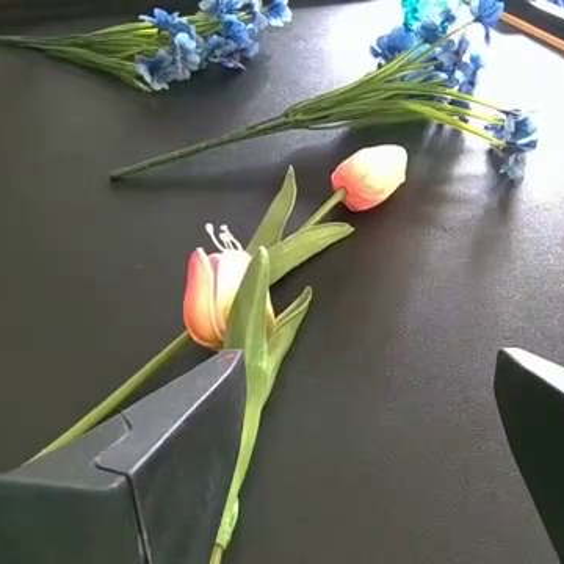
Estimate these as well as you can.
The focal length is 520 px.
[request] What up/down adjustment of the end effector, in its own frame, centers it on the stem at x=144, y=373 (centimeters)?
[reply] down: 5.8
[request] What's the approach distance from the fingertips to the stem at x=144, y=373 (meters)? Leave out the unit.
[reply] 0.095
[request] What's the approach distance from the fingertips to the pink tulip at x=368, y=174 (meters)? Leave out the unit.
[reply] 0.206
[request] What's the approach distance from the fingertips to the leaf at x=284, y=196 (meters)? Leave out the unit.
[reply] 0.186
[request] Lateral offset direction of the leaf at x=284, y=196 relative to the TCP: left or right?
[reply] left
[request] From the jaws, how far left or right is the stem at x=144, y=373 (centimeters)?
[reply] left: 9.0
